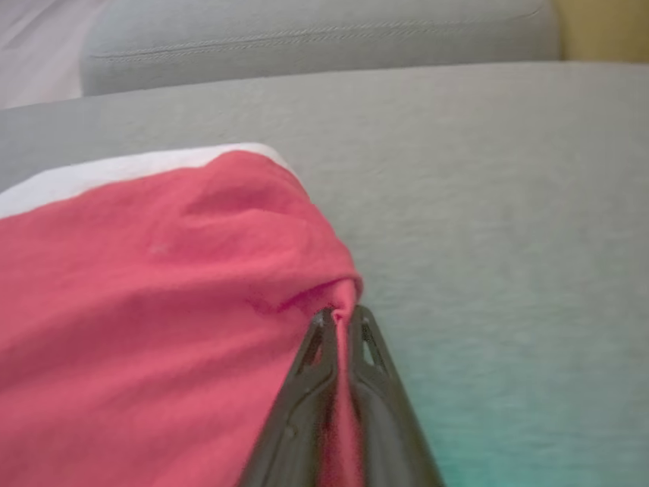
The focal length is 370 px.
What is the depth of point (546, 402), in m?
0.125
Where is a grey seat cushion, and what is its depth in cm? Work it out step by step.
Position in the image: (177, 36)
Edges: (86, 42), (551, 6)
Size in pixels = √((551 - 86)² + (42 - 6)²) = 466 px
Actual size ≈ 53.1 cm
Distance = focal length · actual size / size in pixels = 370 · 53.1 / 466 = 42.2 cm
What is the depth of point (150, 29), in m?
0.408
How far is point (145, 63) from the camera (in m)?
0.401
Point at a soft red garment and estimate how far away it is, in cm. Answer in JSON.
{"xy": [66, 384], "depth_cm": 12.5}
